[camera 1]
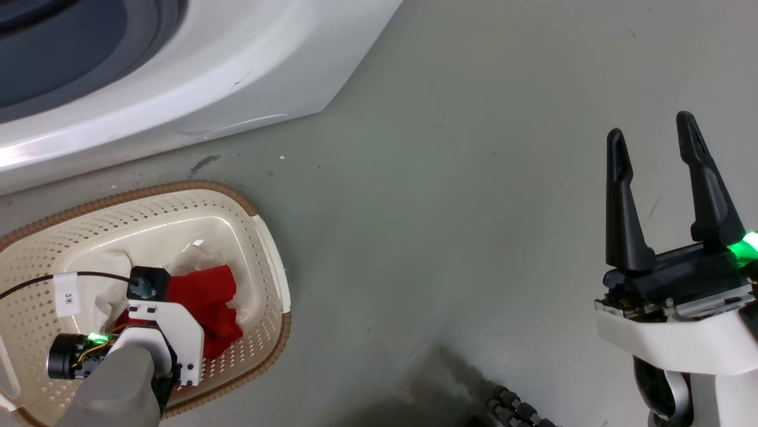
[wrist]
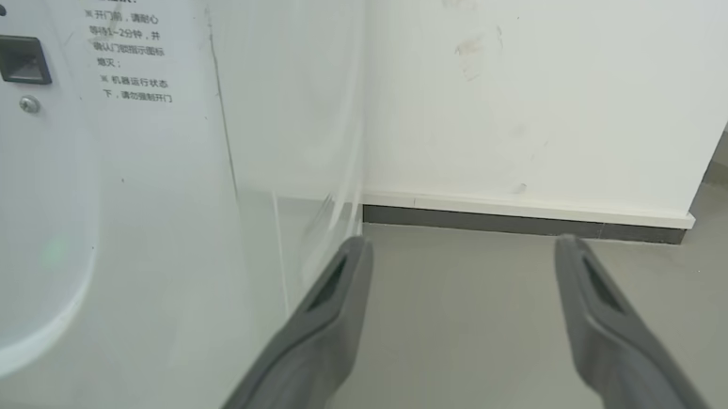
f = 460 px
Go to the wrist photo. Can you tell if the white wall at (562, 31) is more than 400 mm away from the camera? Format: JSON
{"value": true}
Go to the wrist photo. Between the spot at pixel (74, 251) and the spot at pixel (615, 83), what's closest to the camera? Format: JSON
{"value": "spot at pixel (74, 251)"}
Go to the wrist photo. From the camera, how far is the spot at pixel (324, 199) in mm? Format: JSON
{"value_mm": 499}
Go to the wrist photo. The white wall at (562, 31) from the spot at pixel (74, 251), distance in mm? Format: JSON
{"value_mm": 757}
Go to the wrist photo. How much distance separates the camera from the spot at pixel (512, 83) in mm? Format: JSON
{"value_mm": 822}
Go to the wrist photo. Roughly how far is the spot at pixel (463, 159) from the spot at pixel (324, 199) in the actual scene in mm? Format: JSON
{"value_mm": 484}
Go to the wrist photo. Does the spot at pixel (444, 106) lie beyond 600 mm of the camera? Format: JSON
{"value": true}
